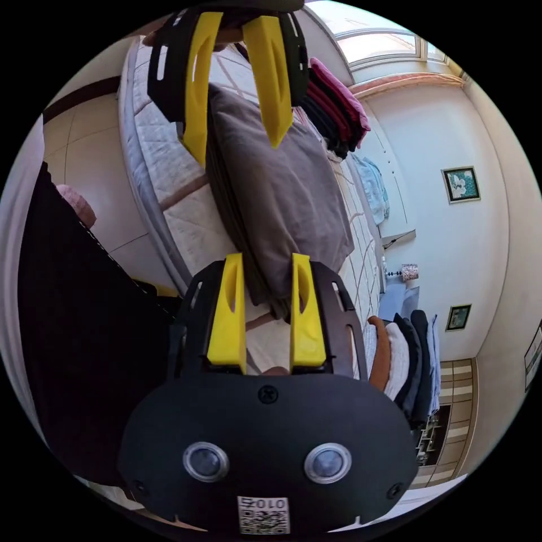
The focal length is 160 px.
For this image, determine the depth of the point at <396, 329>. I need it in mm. Around 400 mm
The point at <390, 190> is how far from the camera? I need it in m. Around 1.390 m
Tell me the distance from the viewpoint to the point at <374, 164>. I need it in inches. Around 51.4 in
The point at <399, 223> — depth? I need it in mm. Around 1512 mm
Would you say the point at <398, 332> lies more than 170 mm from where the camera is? Yes
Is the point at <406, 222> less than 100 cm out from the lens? No
